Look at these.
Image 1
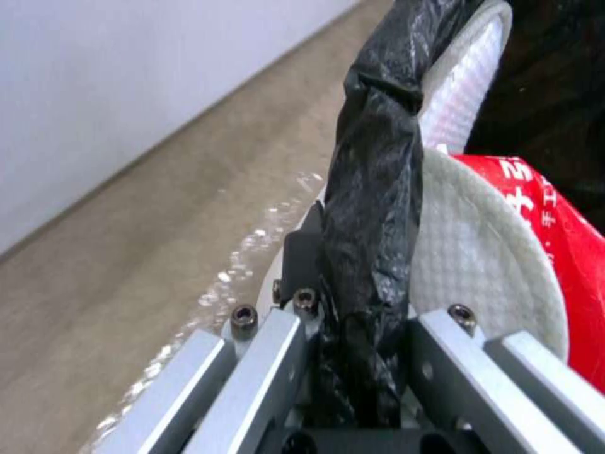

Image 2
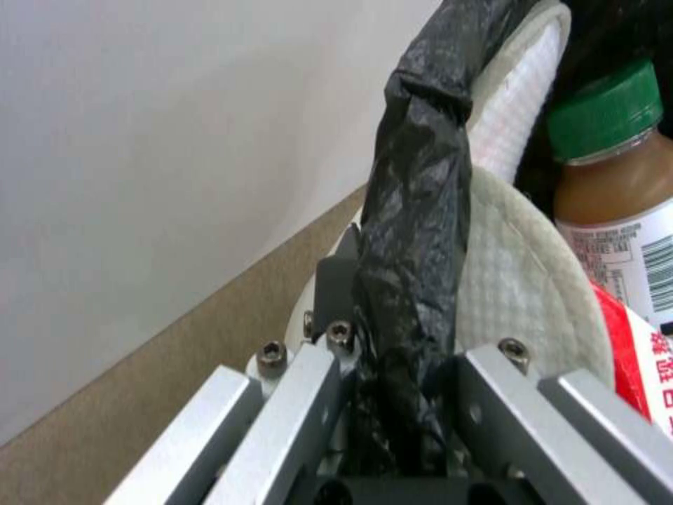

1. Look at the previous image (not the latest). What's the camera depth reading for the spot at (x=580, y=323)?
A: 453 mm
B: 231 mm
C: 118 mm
C
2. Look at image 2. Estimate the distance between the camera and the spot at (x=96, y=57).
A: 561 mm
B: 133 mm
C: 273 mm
C
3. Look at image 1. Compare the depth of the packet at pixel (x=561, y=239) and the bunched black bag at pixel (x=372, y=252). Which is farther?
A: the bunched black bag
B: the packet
B
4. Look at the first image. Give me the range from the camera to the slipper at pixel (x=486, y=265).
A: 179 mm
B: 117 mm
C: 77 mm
B
